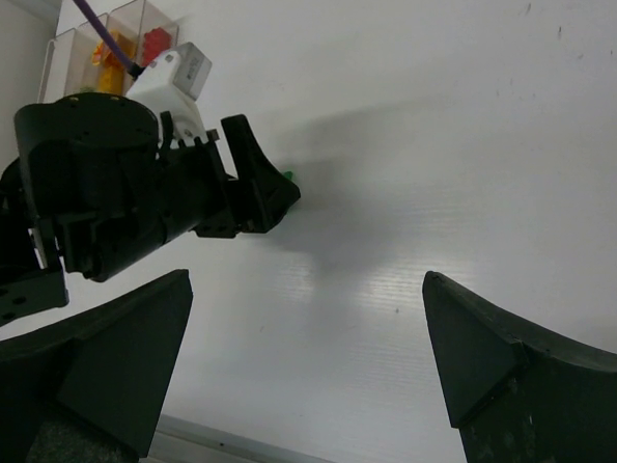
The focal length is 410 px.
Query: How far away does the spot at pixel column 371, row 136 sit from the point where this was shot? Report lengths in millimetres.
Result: around 395 millimetres
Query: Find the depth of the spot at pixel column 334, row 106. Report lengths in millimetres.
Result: around 424 millimetres
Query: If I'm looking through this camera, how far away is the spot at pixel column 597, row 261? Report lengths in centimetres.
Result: around 28 centimetres
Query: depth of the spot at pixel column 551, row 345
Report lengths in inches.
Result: around 3 inches
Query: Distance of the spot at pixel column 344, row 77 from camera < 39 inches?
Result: yes
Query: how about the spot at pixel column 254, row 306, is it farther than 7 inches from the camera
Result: yes
